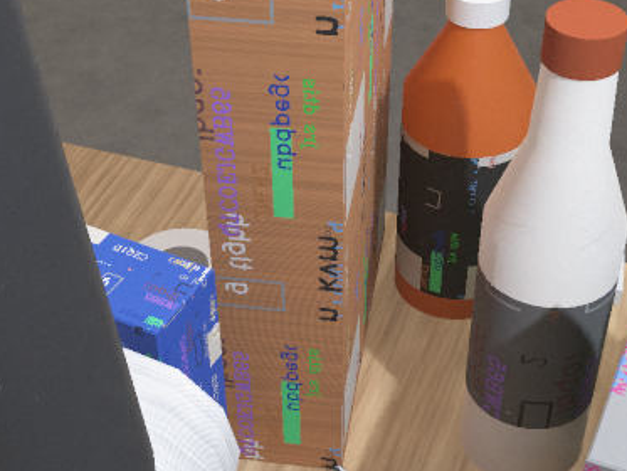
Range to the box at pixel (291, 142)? Roughly 45.1 cm from the viewpoint.
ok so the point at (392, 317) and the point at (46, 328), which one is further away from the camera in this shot My answer is the point at (392, 317).
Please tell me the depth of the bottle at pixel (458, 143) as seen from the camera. Somewhere near 57.8 cm.
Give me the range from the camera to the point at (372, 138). It's about 56.8 cm away.
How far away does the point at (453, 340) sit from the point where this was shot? Close to 63.8 cm.
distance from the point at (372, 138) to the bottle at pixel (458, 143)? It comes to 4.3 cm.
